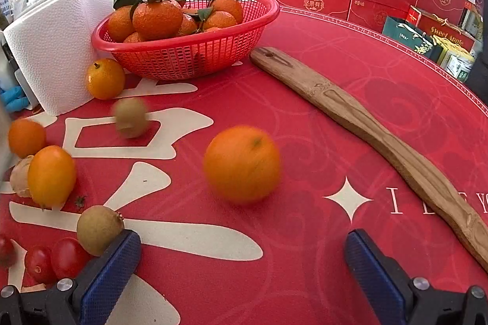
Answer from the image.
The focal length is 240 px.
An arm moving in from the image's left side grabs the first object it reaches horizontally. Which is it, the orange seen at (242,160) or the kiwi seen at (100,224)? the kiwi
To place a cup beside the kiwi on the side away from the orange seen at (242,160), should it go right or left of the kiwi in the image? left
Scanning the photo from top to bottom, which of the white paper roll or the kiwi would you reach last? the kiwi
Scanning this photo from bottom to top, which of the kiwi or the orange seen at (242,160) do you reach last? the orange
